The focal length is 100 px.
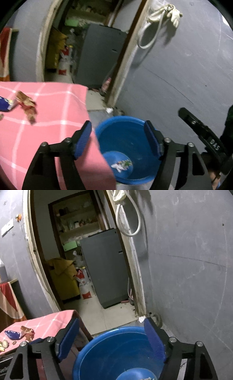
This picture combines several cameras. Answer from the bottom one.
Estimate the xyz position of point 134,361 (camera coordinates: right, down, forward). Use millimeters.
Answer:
(83, 330, 355)

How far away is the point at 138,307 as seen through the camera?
94.2 centimetres

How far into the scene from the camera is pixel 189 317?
18.12 inches

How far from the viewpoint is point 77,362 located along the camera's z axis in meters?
0.224

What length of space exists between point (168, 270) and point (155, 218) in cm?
32.5

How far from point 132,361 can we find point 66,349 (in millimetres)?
414

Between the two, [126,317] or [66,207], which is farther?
[66,207]

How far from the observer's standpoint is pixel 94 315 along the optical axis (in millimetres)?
1175

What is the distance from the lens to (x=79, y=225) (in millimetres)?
1651

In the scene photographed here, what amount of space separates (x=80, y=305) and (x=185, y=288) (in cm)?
141.1

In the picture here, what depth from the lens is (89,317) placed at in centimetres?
116.9

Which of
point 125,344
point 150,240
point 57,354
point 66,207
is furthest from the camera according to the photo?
point 66,207

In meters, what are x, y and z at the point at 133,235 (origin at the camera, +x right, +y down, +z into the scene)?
(0.111, -0.319, 0.607)

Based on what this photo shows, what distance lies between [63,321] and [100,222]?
73.95 inches

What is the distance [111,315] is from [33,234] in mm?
1116

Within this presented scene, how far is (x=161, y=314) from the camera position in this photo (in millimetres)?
803

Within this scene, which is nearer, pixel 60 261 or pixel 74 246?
pixel 60 261

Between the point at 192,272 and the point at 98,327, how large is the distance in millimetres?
934

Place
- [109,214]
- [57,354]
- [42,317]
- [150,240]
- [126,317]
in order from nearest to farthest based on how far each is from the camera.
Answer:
[57,354] → [42,317] → [150,240] → [126,317] → [109,214]

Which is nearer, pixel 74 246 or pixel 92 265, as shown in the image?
pixel 92 265

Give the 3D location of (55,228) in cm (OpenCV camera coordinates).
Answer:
(-112.3, -110.5, 149.3)

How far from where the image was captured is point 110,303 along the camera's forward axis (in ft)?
4.044

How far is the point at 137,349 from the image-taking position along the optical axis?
12.83 inches
